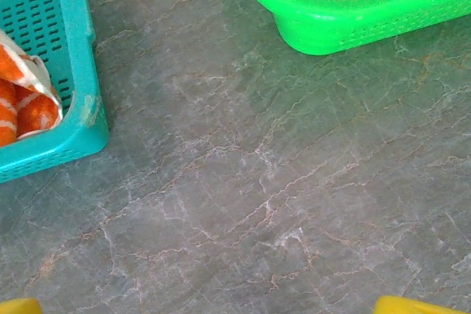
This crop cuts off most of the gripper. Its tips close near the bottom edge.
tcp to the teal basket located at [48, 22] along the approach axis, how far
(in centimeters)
about 28.9 centimeters

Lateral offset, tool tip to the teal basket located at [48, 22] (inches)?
left: 6.1 inches

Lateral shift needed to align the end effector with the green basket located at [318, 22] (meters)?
right: 0.062 meters

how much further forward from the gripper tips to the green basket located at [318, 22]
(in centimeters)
about 13.5 centimeters

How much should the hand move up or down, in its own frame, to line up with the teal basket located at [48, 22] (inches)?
up: 3.2 inches

